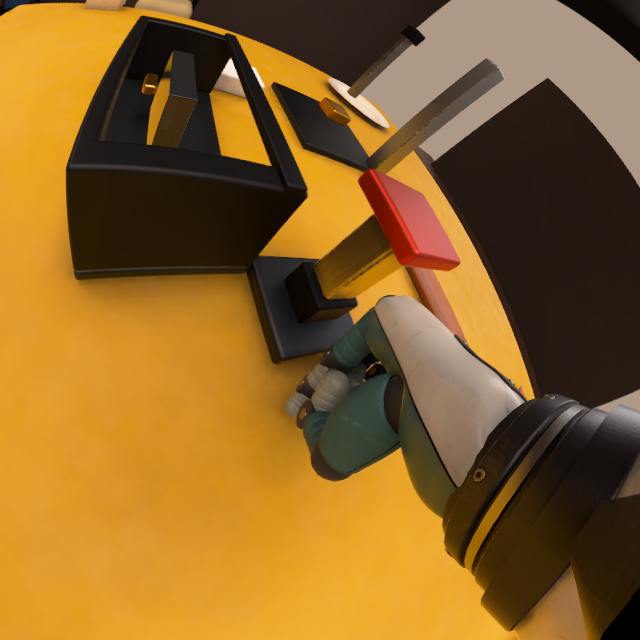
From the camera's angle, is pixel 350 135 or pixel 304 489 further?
pixel 350 135

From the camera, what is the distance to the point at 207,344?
6.63 inches

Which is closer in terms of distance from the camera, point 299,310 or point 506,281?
point 299,310

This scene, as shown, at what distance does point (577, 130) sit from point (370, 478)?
18.737 ft

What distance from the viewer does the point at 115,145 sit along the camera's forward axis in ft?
0.269

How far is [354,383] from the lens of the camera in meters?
0.160

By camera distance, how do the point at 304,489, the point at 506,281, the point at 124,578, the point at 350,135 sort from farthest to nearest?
the point at 506,281 > the point at 350,135 > the point at 304,489 > the point at 124,578

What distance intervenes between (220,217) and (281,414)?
0.125 metres

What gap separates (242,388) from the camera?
0.171 metres

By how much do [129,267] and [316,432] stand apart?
137 mm

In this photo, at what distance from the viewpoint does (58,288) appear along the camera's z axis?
11.8cm

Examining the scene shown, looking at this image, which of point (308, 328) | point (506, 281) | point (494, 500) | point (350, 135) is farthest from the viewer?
point (506, 281)

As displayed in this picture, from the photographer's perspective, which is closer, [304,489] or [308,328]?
[304,489]

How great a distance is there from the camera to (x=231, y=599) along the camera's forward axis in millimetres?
104

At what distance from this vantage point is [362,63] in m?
2.464

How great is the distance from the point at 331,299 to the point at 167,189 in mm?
120

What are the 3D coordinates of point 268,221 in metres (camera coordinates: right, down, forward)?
(-0.029, -0.055, 0.154)

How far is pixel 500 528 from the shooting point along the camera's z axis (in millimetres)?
41

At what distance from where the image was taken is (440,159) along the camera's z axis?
4.618 m

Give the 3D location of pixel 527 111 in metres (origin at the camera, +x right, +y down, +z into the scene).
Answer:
(3.579, -3.596, 3.141)

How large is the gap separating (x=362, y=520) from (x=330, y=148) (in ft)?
1.438

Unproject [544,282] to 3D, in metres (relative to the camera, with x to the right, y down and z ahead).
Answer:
(3.540, -0.591, 3.581)

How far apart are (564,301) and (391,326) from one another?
496.4 cm
